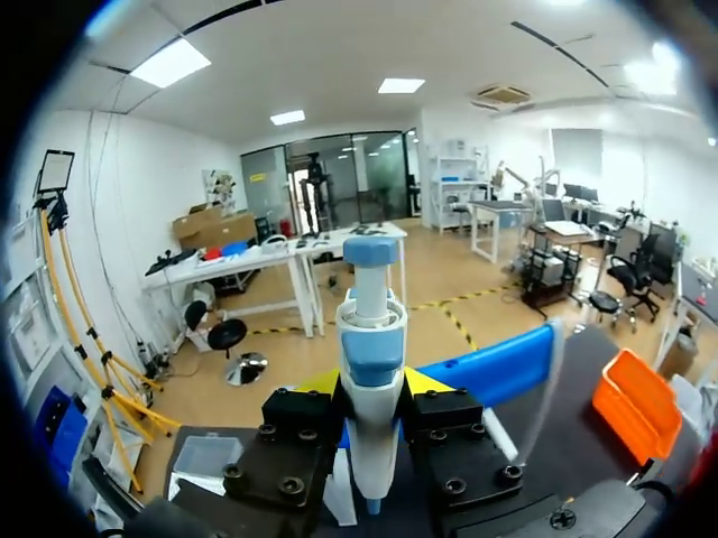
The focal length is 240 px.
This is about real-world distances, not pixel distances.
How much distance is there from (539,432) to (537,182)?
3.096 meters

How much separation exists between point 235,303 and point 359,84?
3475 mm

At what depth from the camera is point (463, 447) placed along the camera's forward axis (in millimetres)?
64

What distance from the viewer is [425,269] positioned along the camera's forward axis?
9.536 feet

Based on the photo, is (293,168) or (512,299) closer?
(512,299)

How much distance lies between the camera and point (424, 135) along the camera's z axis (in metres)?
3.871

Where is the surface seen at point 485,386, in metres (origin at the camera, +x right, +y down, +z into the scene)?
(0.108, 0.100, 0.191)

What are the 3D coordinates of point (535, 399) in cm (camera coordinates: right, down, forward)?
(34.6, 25.0, 36.7)

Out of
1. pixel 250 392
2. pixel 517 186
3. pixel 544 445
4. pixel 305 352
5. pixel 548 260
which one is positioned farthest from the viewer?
pixel 517 186

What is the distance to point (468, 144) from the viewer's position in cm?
393.2

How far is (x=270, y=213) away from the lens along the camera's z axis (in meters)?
5.246

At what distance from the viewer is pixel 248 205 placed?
506.7 centimetres

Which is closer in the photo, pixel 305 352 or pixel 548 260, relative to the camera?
pixel 305 352

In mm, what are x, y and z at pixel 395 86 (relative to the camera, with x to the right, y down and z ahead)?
(356, -2834, 2614)

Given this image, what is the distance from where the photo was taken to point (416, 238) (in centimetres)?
410.6

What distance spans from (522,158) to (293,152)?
5325 millimetres

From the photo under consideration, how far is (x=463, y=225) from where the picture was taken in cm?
425.5

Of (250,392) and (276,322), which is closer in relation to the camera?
(250,392)

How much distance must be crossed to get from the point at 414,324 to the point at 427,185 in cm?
346.6

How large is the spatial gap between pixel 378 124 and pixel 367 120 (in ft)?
0.945

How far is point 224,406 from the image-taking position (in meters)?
1.243

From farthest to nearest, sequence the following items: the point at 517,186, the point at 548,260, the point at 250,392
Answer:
the point at 517,186, the point at 548,260, the point at 250,392

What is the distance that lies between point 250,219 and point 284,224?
7.822 ft
